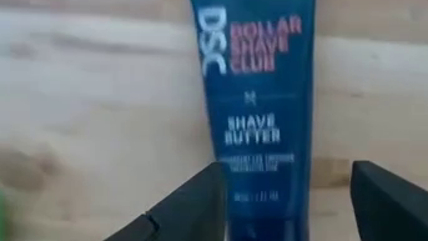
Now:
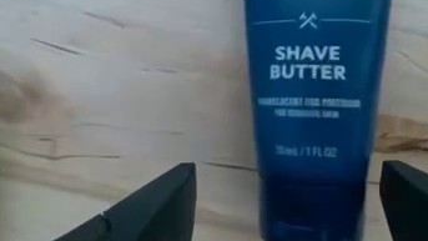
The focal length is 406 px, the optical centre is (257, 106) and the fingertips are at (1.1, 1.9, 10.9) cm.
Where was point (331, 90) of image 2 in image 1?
[271, 148]
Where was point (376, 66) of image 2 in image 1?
[306, 127]
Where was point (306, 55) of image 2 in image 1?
[250, 123]
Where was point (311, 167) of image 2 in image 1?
[262, 208]
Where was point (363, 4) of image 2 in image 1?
[290, 83]
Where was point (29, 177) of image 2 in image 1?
[51, 237]
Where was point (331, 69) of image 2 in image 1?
[269, 132]
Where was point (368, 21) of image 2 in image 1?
[295, 96]
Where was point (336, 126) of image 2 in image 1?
[276, 176]
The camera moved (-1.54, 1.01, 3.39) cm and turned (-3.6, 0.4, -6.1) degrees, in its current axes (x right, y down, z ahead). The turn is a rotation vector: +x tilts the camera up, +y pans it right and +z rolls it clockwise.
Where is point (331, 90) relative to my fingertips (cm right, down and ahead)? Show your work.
Same point in image 1: (271, 148)
Lens distortion: small
Corrected for the turn = (271, 148) rotated by (3.6, -0.4, 6.1) degrees = (265, 123)
Parallax in x = 265 - 331 = -66 px
Pixels from centre = 265 - 257 = 8 px
Depth = (focal length * move right - pixels from centre * move ahead) / parallax = (406 * (-1.54) - 8 * 3.39) / (-66) = (-625.24 - 27.12) / (-66) = -652.36 / (-66) = 9.9 cm
Right of the camera = (x - centre x) * depth / focal length = (331 - 257) * 9.9 / 406 = 1.8 cm
Down from the camera = (y - centre y) * depth / focal length = (90 - 106) * 9.9 / 406 = -0.4 cm
From the fingertips = (right, down, depth) - fingertips = (1.8, -0.4, 9.9) - (1.1, 1.9, 10.9) = (0.7, -2.3, -1.0) cm
Would closing now pinch that exact spot? no
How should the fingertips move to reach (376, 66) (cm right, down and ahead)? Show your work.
Same point in image 1: (306, 127)
Lens distortion: small
Corrected for the turn = (306, 127) rotated by (3.6, -0.4, 6.1) degrees = (302, 106)
Parallax in x = 302 - 376 = -74 px
Pixels from centre = 302 - 257 = 45 px
Depth = (focal length * move right - pixels from centre * move ahead) / parallax = (406 * (-1.54) - 45 * 3.39) / (-74) = (-625.24 - 152.55) / (-74) = -777.79 / (-74) = 10.5 cm
Right of the camera = (x - centre x) * depth / focal length = (376 - 257) * 10.5 / 406 = 3.1 cm
Down from the camera = (y - centre y) * depth / focal length = (66 - 106) * 10.5 / 406 = -1.0 cm
From the fingertips = (right, down, depth) - fingertips = (3.1, -1.0, 10.5) - (1.1, 1.9, 10.9) = (2.0, -2.9, -0.4) cm
Would closing now pinch that exact spot? no
